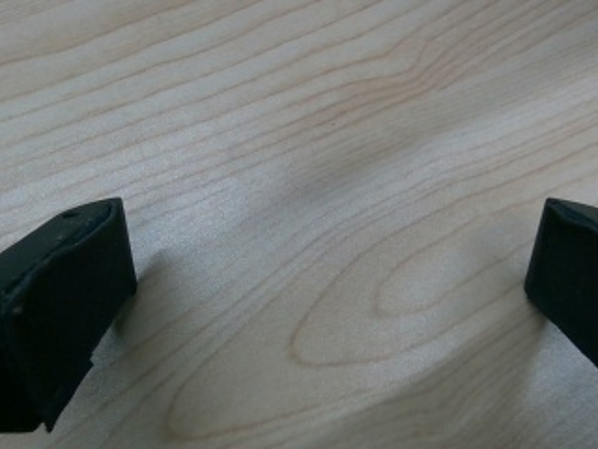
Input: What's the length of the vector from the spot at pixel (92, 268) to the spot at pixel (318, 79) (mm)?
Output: approximately 86 mm
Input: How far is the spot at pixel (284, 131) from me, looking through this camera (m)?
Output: approximately 0.117 m
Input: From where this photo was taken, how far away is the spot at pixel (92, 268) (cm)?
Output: approximately 7.1 cm
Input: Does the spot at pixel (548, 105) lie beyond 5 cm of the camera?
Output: yep
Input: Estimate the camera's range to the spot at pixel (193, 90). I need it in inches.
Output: approximately 4.8 in
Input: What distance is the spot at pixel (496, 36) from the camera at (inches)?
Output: approximately 5.2 in
